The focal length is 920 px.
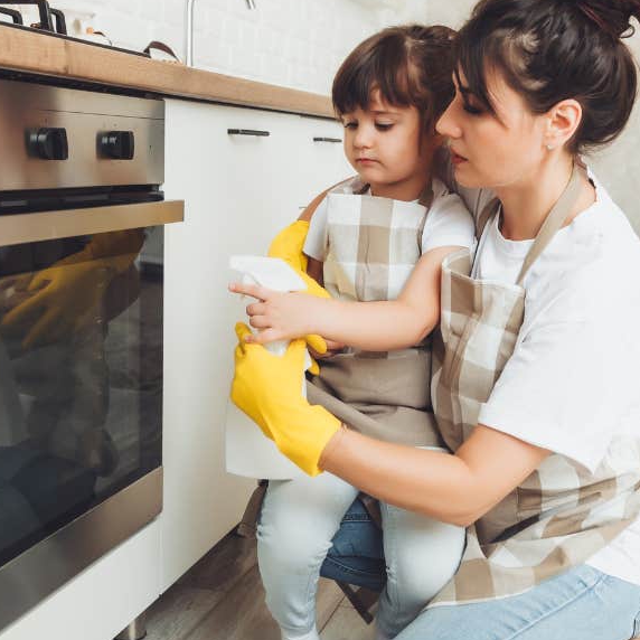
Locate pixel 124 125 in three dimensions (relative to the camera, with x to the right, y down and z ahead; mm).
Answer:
(-260, -259, 1225)

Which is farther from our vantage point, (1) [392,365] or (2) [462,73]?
(1) [392,365]

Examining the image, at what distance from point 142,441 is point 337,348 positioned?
0.32 metres

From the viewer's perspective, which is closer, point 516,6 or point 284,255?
point 516,6

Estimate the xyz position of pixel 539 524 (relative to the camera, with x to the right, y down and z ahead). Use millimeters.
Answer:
(286, 266, 1188)

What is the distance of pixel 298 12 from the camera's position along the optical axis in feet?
10.5

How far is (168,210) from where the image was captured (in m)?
1.31

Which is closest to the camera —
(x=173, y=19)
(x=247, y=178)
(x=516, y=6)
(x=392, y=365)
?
(x=516, y=6)

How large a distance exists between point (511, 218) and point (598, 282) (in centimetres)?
18

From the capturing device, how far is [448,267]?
4.01 ft

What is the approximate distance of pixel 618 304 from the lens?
1058 mm

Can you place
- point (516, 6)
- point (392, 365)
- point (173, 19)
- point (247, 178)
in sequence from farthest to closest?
point (173, 19)
point (247, 178)
point (392, 365)
point (516, 6)

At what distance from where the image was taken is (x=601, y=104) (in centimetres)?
108

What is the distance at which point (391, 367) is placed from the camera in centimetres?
130

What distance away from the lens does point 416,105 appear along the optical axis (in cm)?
128

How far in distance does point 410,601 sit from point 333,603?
1.43 ft

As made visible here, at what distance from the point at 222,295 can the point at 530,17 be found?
750 mm

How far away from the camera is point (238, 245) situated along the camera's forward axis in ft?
5.33

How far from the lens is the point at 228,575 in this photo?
1.76 metres

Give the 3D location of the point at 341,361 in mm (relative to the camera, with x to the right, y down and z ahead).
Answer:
(32, 61, 1333)

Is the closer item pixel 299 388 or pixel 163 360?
pixel 299 388

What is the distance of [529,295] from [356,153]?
1.14 feet

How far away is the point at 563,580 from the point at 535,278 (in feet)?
1.28
